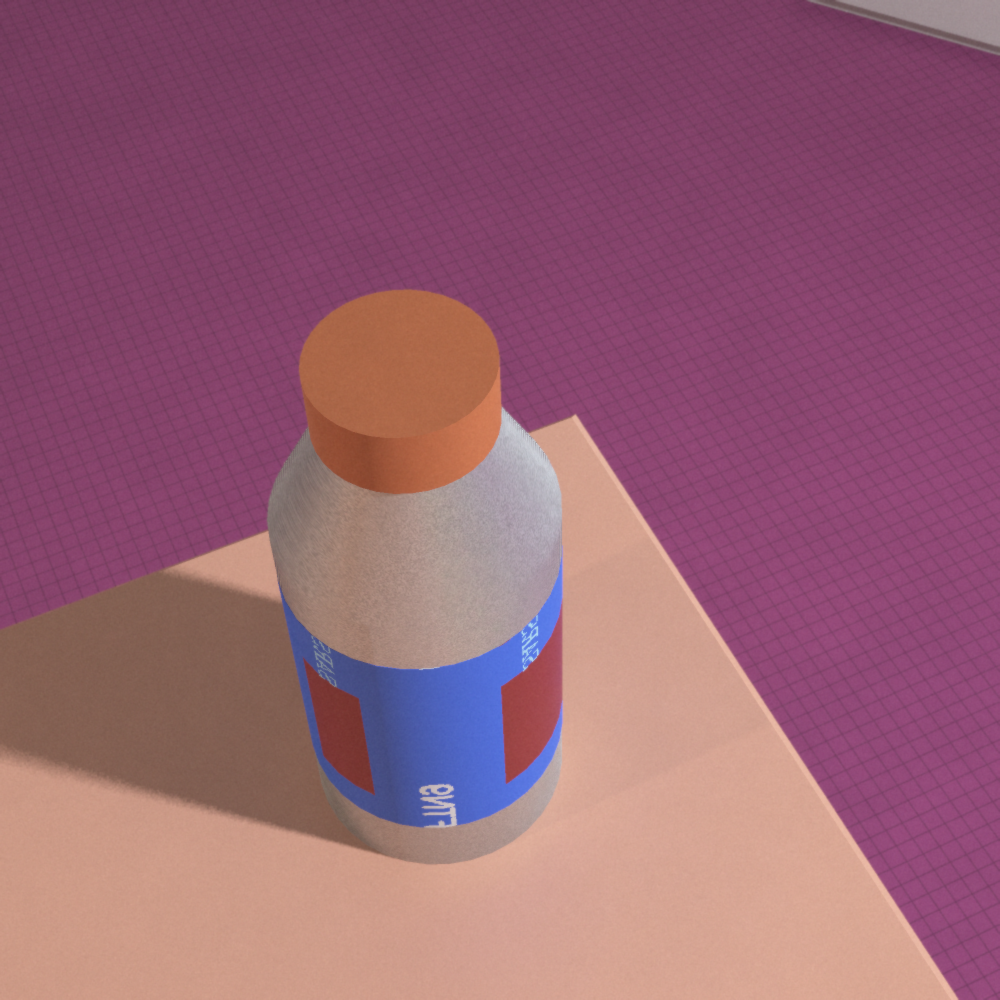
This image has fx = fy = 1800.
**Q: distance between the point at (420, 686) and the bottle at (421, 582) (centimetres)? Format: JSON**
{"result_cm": 2.4}

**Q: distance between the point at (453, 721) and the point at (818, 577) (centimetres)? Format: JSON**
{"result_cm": 103.5}

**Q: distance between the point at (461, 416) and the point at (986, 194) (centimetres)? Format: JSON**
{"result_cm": 138.5}

